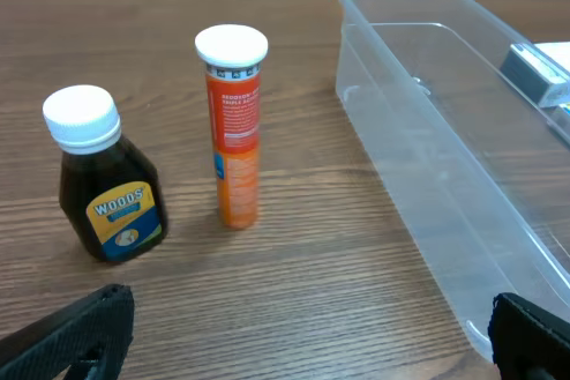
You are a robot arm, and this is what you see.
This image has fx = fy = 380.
If the hand sits mid-frame, which side of it, left or right, has less room to spare because of the bottle @ (x=110, y=198)?
Left
Were the bottle @ (x=110, y=198) moved across to the gripper's other side, would it appear right of the gripper in the image?
Yes
